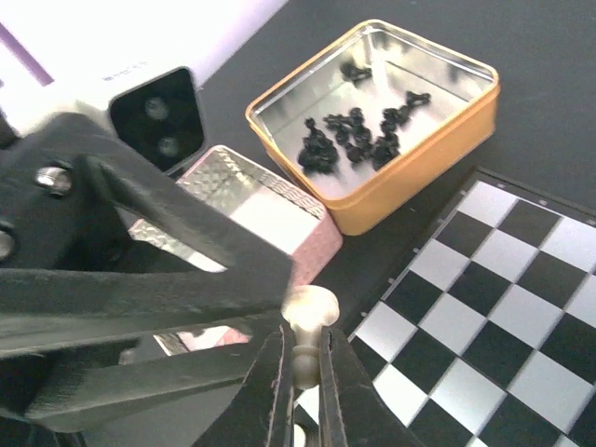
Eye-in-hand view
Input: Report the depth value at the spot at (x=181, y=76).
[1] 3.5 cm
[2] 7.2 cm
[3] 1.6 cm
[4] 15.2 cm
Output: 4
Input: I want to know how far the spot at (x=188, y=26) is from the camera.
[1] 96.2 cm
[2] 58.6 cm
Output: 2
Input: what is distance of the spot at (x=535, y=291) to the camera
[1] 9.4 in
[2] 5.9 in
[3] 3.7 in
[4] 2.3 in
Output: 1
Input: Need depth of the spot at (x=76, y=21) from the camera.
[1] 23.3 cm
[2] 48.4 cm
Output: 2
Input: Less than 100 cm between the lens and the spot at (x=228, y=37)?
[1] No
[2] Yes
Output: 2
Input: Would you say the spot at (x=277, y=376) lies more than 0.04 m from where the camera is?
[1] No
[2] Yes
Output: 2
